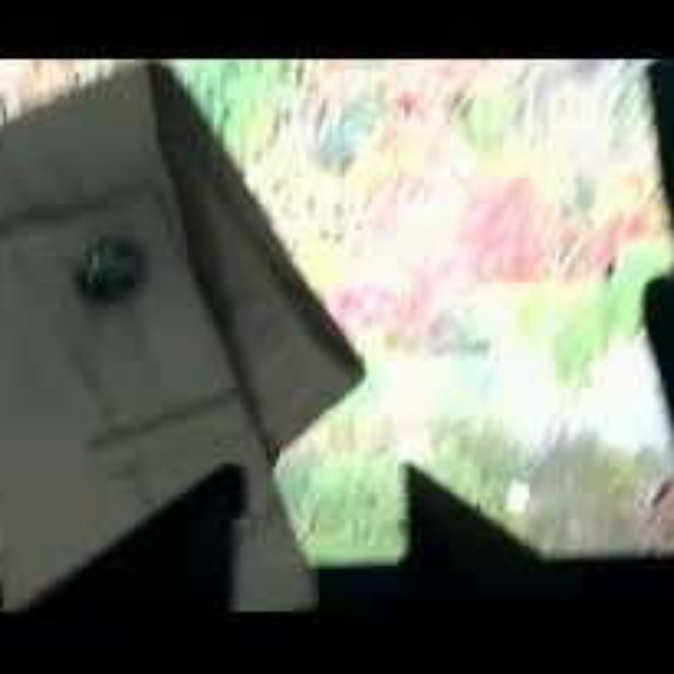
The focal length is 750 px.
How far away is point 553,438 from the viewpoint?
28.1 cm

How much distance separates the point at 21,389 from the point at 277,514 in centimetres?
9.2

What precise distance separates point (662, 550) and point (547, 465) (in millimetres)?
64

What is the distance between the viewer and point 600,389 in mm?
277

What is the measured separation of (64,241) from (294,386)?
0.268 feet

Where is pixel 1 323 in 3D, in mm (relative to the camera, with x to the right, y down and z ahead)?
(-98, -4, 215)

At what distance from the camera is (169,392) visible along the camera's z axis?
0.23 metres

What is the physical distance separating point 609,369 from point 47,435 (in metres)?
0.19

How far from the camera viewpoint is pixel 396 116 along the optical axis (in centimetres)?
23.8

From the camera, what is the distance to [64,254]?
8.28 inches

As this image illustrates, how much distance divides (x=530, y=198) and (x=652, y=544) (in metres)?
0.15

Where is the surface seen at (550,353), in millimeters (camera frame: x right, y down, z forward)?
(75, 6, 270)

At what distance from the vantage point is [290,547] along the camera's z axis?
263 millimetres

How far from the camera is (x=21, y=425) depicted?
23.0cm

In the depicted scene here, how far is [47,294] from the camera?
0.21m

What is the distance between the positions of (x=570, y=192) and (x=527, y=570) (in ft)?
0.55

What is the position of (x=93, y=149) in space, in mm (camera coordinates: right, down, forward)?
(-66, -51, 204)

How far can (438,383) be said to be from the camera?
269 mm
